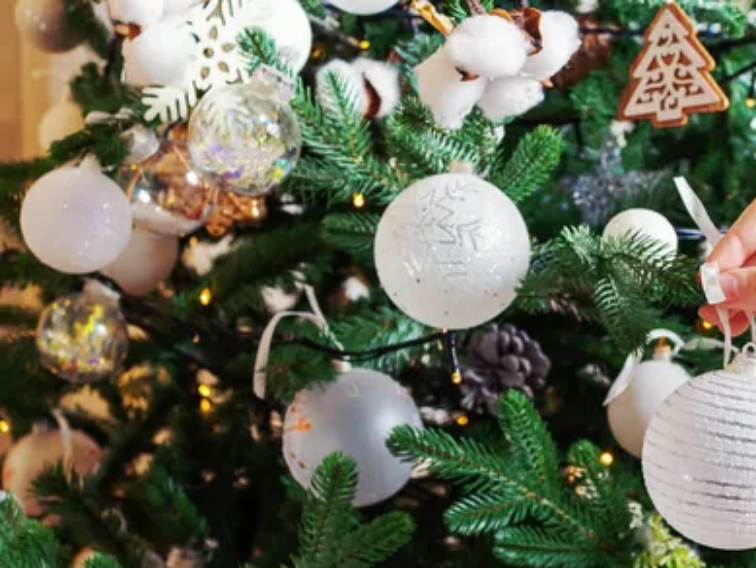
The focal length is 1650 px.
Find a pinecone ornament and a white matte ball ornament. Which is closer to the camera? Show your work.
Pinecone ornament: pixel (500, 366), depth ≈ 89.4 cm
White matte ball ornament: pixel (733, 458), depth ≈ 65.9 cm
Depths: 65.9 < 89.4
Answer: white matte ball ornament
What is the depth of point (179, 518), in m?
0.926
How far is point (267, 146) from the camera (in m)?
0.767
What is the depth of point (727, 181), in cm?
95.1
